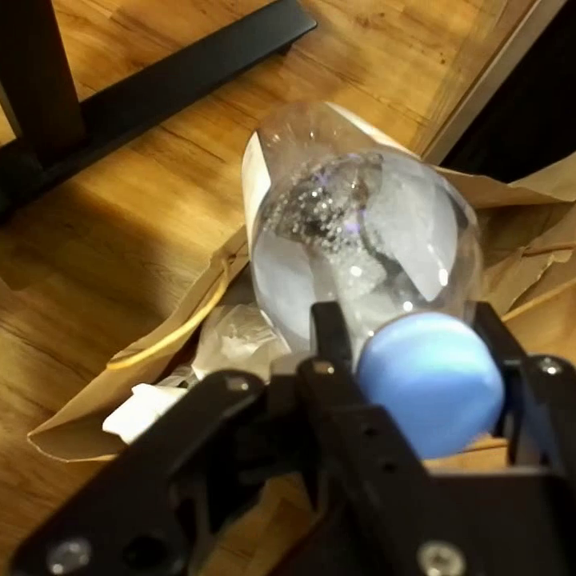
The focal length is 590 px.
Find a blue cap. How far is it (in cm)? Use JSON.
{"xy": [429, 374], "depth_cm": 13.4}
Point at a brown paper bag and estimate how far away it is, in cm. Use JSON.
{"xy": [70, 437], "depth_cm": 40.6}
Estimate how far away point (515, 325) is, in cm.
47.3
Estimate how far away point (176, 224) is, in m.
0.923
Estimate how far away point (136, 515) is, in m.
0.085
